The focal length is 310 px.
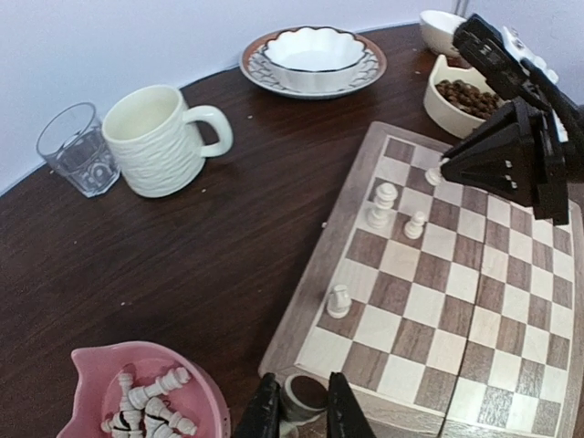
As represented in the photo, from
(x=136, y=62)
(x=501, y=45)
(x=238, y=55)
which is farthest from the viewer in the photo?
(x=238, y=55)

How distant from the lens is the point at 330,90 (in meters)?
0.366

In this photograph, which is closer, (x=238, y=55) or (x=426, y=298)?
(x=426, y=298)

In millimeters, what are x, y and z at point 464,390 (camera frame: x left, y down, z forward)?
(-125, 123, 189)

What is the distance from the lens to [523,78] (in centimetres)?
13.3

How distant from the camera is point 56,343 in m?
0.231

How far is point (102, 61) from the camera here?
1.092ft

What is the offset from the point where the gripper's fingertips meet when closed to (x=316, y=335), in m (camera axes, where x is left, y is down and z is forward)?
(-0.011, 0.027, 0.125)

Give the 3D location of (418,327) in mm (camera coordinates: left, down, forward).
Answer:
(-91, 77, 217)

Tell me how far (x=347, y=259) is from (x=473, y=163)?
0.127 m

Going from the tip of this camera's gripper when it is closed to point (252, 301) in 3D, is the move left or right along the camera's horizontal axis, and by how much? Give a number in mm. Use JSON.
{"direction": "left", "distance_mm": 42}

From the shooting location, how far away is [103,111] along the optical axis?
38.9 cm

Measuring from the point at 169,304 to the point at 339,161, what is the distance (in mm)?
229

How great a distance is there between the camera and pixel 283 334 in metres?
0.219

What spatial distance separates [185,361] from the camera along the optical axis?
194mm

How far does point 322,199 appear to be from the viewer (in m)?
0.307

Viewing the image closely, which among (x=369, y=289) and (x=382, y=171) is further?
(x=382, y=171)

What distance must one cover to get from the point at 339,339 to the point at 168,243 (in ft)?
0.617

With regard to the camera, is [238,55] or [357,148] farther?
[238,55]

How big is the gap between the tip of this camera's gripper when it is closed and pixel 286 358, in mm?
125

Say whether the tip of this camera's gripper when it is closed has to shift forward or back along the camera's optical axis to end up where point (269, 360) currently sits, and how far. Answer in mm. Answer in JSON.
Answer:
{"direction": "forward", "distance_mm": 116}

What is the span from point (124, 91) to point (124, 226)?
24.1 centimetres

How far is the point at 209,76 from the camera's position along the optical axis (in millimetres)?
434

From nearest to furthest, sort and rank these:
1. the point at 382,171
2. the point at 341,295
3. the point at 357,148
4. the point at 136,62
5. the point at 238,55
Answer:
the point at 341,295 < the point at 382,171 < the point at 357,148 < the point at 136,62 < the point at 238,55

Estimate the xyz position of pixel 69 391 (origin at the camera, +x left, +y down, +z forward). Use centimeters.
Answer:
(22.1, 15.7, 20.8)

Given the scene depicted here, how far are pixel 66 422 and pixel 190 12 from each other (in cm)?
52.8

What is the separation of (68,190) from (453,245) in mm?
458
